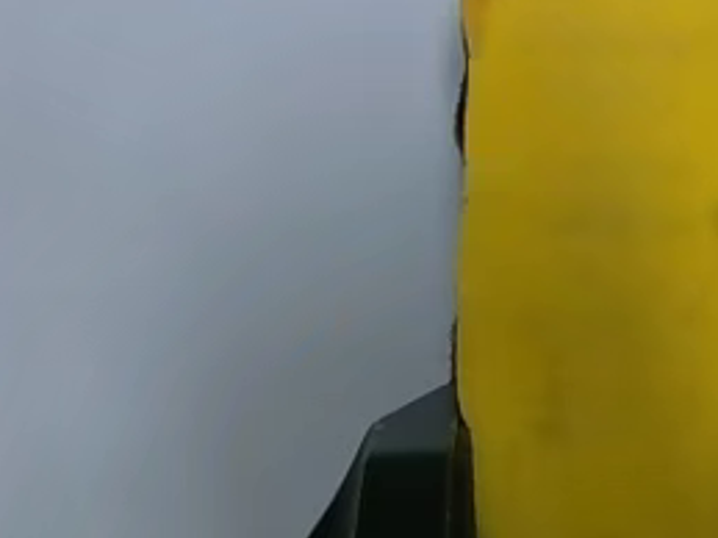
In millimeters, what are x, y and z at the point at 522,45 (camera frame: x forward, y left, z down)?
(105, -16, -21)

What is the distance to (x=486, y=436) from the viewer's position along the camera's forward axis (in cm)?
8.9

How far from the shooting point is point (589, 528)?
0.09m

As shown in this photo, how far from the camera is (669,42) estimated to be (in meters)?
0.10

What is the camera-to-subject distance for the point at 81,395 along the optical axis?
0.12m

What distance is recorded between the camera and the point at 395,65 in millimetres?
132

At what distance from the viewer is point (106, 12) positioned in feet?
0.47

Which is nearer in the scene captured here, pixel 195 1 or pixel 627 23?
pixel 627 23

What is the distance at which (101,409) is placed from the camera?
118 mm

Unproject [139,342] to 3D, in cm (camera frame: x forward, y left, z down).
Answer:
(12.2, 2.3, 0.8)

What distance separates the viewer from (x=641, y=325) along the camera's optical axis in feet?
0.29

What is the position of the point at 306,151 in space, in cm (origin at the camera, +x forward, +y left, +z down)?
(12.9, 0.6, -1.3)

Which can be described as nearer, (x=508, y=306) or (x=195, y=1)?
(x=508, y=306)

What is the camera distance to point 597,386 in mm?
88

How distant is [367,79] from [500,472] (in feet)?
0.20

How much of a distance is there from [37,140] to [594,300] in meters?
0.08

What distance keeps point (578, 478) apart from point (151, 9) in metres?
0.09

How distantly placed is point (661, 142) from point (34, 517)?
0.07m

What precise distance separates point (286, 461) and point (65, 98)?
0.06m
